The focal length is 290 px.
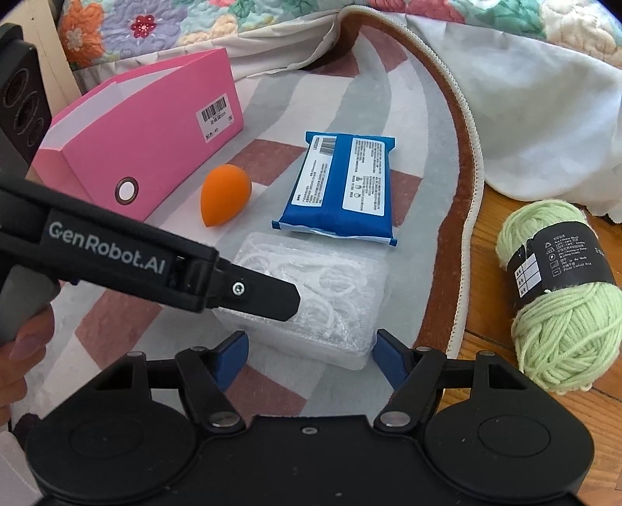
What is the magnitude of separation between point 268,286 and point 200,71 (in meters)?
0.247

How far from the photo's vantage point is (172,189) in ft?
0.853

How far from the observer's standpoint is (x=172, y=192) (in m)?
0.262

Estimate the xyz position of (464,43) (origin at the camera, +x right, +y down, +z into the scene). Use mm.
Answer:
(130, -190, 159)

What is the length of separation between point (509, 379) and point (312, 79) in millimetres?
379

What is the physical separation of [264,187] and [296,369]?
0.528 ft

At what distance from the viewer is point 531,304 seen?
0.120 meters

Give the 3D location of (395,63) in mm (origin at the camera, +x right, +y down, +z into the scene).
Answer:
(91, -218, 238)

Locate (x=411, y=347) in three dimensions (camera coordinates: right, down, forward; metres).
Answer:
(0.059, 0.044, 0.156)

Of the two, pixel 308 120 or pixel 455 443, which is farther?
pixel 308 120

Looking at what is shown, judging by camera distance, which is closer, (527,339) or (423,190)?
(527,339)

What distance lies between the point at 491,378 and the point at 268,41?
429mm

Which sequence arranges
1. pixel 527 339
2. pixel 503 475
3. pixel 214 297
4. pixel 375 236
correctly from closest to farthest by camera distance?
pixel 503 475 < pixel 214 297 < pixel 527 339 < pixel 375 236

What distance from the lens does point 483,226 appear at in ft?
0.671

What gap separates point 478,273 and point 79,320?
31.8 cm

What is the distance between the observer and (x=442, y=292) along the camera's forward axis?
0.173 metres

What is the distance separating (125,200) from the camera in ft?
0.705

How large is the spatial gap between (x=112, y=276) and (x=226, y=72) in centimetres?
28.9

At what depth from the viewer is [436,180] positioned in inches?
9.00

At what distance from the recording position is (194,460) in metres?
0.044

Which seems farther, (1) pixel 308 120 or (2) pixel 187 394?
(1) pixel 308 120

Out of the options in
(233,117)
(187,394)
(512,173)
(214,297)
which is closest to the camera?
(187,394)

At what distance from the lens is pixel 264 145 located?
28.9 centimetres
